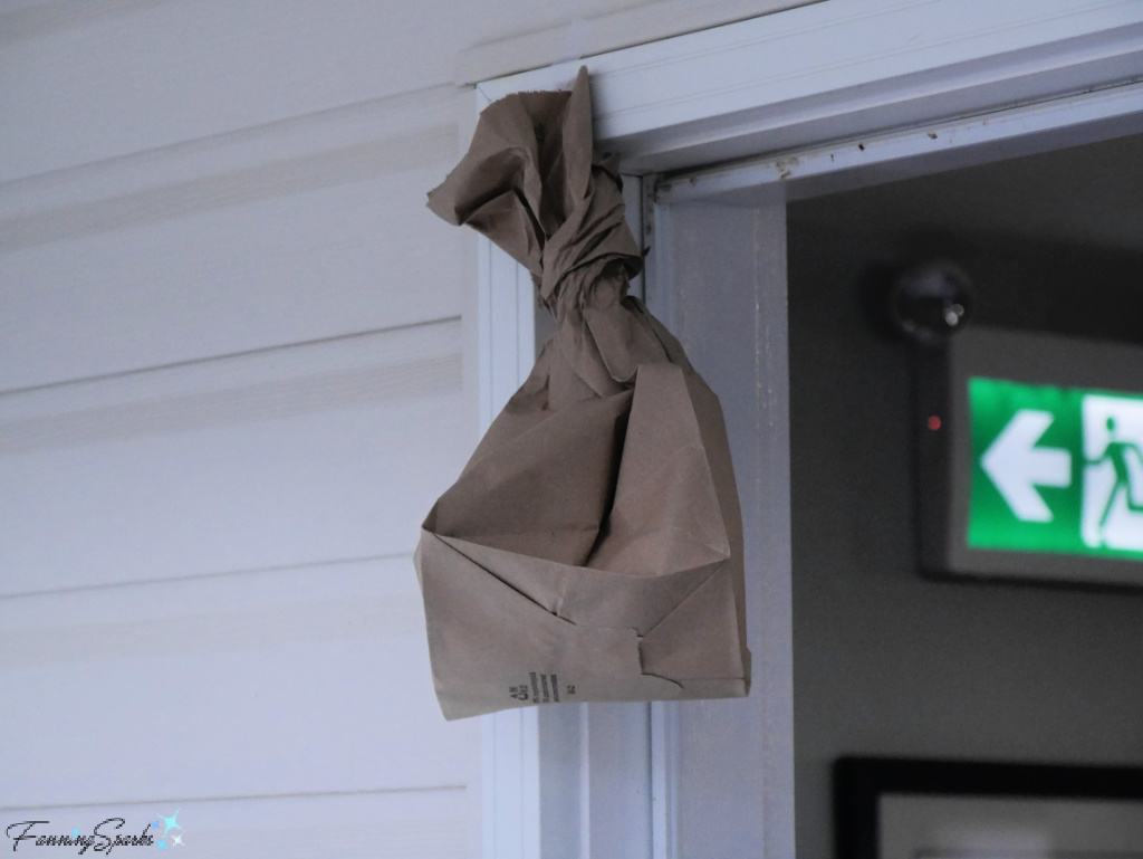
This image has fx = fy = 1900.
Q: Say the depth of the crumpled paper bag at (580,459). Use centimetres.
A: The distance from the camera to the crumpled paper bag at (580,459) is 89.1 cm.
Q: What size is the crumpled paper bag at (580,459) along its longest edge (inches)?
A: At its longest, the crumpled paper bag at (580,459) measures roughly 11.0 in.
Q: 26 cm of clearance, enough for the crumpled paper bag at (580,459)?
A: yes
